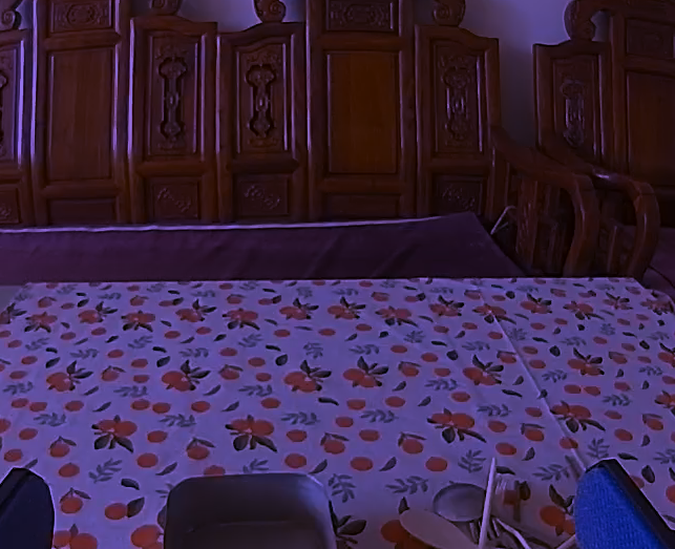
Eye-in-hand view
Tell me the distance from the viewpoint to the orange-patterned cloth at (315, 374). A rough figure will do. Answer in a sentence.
It's 73 cm away.

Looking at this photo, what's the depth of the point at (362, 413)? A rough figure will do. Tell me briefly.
Roughly 67 cm.

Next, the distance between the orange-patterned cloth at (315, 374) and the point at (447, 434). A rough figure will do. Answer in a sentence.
It comes to 18 cm.

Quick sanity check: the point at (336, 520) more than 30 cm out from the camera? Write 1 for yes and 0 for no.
1

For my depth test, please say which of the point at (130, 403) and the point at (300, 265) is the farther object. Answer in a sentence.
I'd go with the point at (300, 265).

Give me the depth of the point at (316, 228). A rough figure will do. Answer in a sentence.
That's 153 cm.

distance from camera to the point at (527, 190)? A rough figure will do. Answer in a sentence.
It's 134 cm away.

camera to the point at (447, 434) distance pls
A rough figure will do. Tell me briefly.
Roughly 64 cm.

